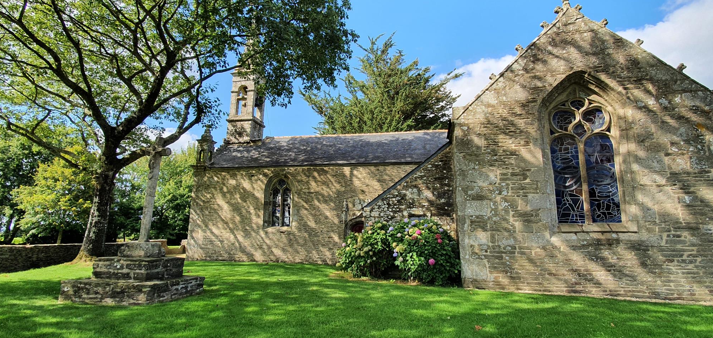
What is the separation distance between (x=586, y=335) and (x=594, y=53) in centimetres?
705

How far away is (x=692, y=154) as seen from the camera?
7.97m

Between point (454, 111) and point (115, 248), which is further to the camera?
point (115, 248)

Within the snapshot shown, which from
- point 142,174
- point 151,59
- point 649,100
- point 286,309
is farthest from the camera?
point 142,174

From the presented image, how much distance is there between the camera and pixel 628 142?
8.43 metres

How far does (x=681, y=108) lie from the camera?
819 centimetres

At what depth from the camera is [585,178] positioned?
28.3 ft

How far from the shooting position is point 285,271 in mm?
12678

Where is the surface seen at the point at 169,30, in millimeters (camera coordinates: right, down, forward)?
(-6662, -4935, 12545)

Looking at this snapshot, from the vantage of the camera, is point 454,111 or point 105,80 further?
point 105,80

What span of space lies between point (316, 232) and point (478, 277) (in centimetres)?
1041

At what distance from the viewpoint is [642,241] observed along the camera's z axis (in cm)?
792

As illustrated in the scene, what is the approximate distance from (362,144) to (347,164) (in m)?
2.41

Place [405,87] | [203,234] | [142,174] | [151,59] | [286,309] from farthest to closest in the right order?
[142,174]
[405,87]
[203,234]
[151,59]
[286,309]

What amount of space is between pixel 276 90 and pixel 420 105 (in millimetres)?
16940

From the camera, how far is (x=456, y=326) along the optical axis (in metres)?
5.34

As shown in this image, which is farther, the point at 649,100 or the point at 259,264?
the point at 259,264

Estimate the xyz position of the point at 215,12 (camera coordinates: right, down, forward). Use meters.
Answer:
(-4.52, -5.04, 11.30)

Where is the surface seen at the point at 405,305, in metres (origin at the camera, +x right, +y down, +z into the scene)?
(0.93, 2.54, 6.66)

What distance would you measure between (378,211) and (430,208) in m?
1.61

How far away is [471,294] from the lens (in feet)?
25.5

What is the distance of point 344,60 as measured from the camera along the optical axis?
45.3ft

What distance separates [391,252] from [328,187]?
823cm
